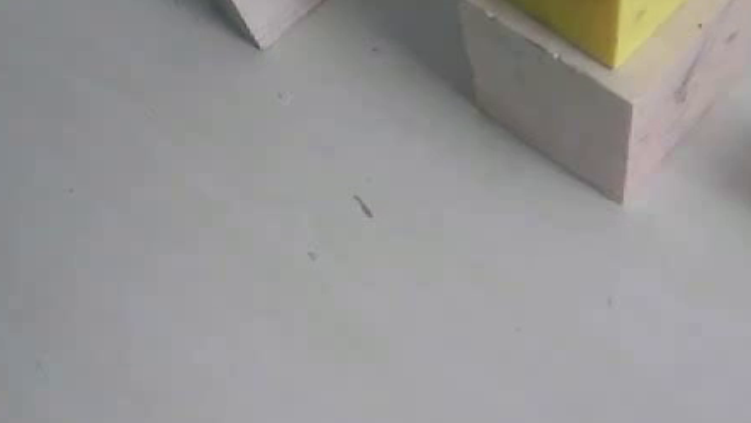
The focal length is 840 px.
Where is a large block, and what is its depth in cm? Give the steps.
Position in the image: (602, 123)
Opposite edges: (480, 103), (750, 51)
Span in pixels = sqrt((750 - 480)**2 + (103 - 51)**2) = 275 px
Real span ~ 10.9 cm
Depth = focal length * real span / span in pixels = 840 * 10.9 / 275 = 33.3 cm
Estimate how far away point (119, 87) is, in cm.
43.7
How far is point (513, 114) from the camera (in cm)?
35.8
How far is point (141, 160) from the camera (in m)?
0.42
